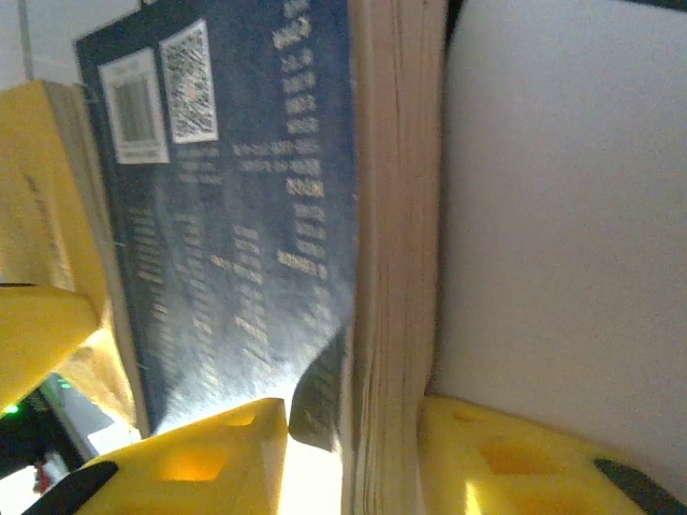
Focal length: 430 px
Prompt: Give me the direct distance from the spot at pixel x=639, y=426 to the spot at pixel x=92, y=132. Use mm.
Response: 168mm

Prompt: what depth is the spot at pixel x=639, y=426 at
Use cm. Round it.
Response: 7cm

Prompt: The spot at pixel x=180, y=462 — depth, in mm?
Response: 71mm

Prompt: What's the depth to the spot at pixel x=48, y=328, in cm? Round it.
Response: 17cm

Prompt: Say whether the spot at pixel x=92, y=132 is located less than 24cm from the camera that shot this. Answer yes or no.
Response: yes

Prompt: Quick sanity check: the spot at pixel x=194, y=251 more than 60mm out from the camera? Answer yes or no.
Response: yes

